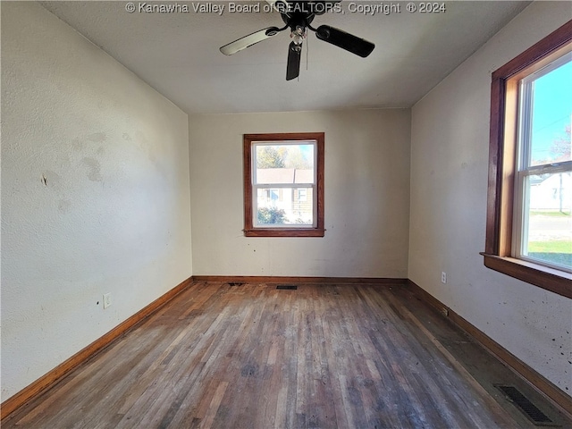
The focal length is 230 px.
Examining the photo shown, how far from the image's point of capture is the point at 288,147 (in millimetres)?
3451

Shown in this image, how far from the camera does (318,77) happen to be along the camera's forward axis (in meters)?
2.40

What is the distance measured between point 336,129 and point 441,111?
1.25 meters

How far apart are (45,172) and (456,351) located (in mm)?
3239

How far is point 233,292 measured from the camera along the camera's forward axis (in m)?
3.14

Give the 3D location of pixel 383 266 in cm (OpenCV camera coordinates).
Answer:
(142, 76, 338)

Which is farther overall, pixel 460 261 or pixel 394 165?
pixel 394 165

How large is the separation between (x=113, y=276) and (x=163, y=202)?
3.40 feet

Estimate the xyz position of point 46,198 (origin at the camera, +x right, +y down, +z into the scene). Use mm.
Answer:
(-1572, -103, 1535)

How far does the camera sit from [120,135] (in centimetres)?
216

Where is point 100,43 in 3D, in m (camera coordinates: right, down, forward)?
(-1.48, -1.37, 1.86)

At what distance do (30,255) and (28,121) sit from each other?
0.82 metres

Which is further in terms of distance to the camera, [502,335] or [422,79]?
[422,79]

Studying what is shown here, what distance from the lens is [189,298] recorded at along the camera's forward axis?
294cm

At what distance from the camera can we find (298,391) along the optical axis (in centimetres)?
148

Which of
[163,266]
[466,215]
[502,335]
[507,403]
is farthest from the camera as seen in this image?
[163,266]

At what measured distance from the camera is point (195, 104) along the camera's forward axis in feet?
10.0

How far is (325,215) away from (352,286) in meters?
1.07

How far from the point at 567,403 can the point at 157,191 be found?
3.66m

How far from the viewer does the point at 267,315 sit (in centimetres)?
248

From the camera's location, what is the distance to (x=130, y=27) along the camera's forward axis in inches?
66.9

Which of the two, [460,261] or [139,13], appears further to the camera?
[460,261]

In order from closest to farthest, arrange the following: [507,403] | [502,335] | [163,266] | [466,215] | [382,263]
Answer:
[507,403]
[502,335]
[466,215]
[163,266]
[382,263]
